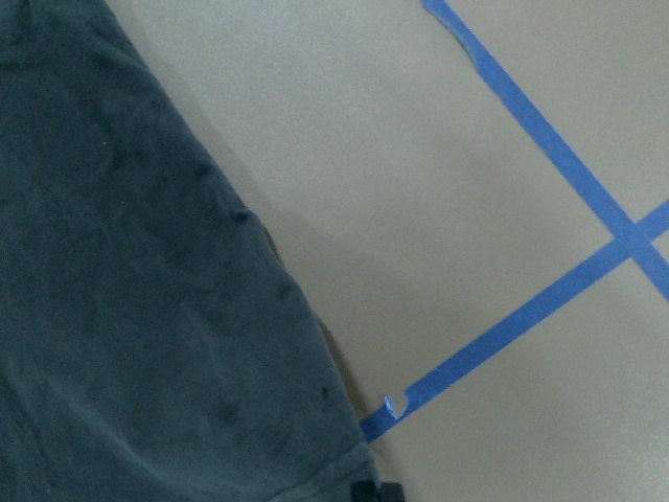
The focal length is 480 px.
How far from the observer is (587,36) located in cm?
21.7

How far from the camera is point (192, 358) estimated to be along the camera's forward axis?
0.719 feet

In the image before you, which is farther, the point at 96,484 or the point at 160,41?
the point at 160,41

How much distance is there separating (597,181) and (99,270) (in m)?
0.23

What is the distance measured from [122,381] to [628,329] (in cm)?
22.5

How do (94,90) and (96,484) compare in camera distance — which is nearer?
(96,484)

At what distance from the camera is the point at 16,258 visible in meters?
0.24

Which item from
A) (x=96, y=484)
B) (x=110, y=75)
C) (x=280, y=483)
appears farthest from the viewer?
(x=110, y=75)

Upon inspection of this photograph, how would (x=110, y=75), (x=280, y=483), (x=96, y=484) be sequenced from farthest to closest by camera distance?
1. (x=110, y=75)
2. (x=96, y=484)
3. (x=280, y=483)

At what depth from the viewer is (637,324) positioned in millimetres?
205

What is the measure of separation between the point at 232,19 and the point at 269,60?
3.0cm

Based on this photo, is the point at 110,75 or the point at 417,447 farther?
the point at 110,75

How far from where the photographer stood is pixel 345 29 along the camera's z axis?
235 millimetres

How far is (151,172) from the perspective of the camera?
0.23 m

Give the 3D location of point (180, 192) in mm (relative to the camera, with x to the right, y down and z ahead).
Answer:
(-74, -27, 230)

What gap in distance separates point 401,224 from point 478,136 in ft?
0.17

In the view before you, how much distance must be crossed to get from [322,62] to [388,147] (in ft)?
0.18

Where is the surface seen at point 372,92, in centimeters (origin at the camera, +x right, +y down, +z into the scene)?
(1.8, -7.5, 23.1)

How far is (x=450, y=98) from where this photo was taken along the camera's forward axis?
225 millimetres

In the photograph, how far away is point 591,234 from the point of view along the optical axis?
21.1 cm

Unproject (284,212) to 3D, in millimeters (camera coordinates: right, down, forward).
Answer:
(-25, -18, 233)

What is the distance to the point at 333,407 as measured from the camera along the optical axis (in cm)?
19.9

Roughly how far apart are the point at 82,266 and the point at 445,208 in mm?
176
